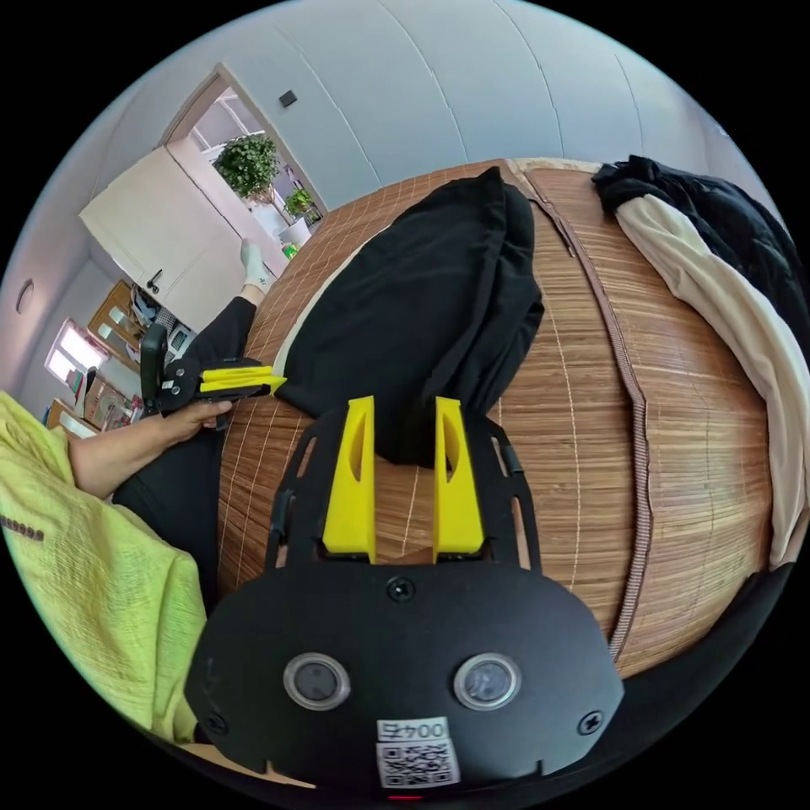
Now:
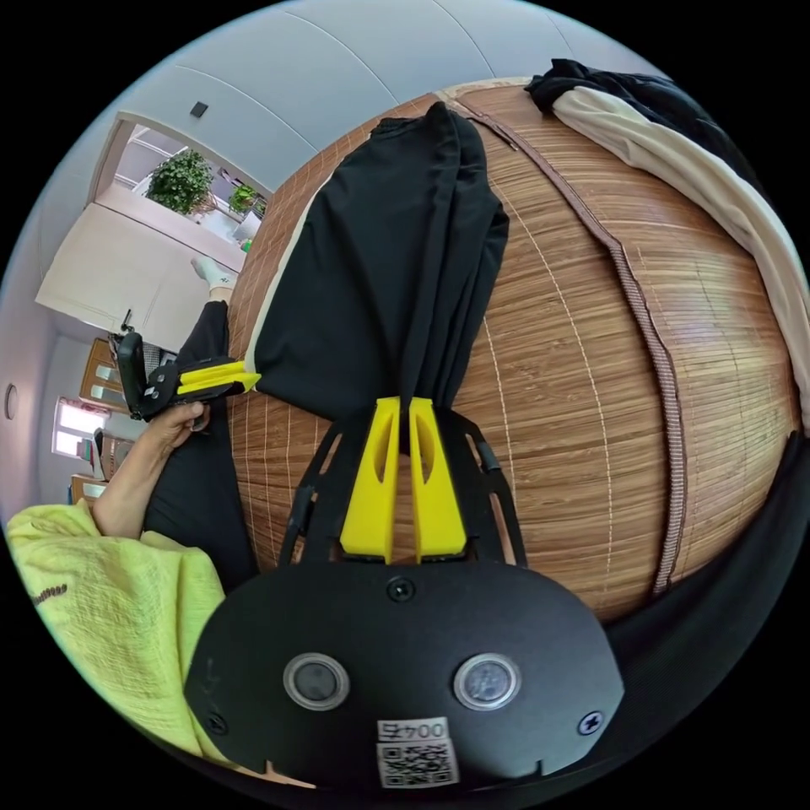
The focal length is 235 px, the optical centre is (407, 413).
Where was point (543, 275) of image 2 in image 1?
[565, 413]
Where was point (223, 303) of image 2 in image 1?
[253, 305]
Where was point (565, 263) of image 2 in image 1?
[588, 406]
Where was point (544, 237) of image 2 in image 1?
[576, 371]
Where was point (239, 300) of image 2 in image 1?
[269, 308]
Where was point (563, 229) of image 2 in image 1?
[596, 367]
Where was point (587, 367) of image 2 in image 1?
[578, 515]
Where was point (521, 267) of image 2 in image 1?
[547, 399]
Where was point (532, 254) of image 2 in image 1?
[561, 387]
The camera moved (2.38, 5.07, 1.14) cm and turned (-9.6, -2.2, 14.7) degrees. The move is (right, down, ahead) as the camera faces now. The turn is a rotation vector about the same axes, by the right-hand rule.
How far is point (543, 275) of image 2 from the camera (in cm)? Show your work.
In image 1: (565, 413)
Lens distortion: too large to triangulate
Depth by eye ≈ 16.0 cm
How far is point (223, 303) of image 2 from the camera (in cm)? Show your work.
In image 1: (253, 305)
Lens distortion: too large to triangulate
Depth by eye ≈ 52.9 cm
